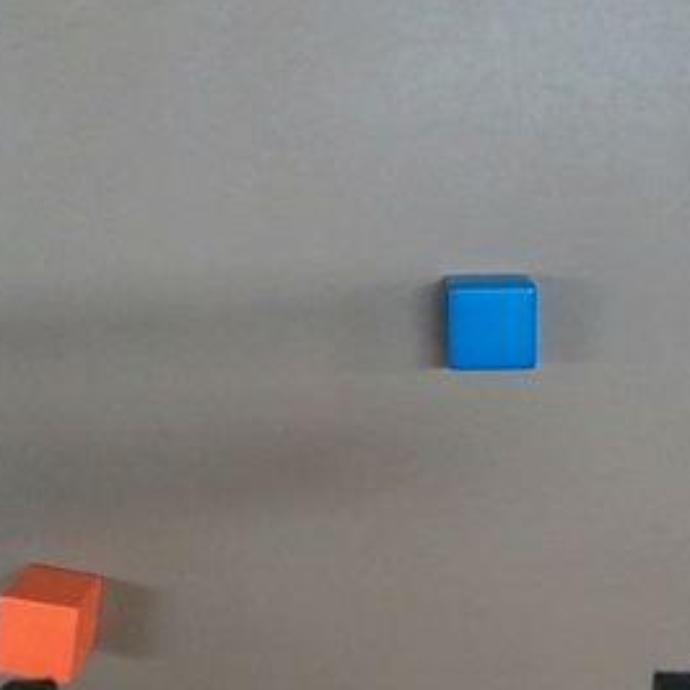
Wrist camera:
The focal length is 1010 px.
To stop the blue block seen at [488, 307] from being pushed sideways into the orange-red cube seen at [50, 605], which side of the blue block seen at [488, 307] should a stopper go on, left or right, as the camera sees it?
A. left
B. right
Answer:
A
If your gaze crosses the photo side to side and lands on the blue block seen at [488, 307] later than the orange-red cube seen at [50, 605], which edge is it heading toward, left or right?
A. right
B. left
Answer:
A
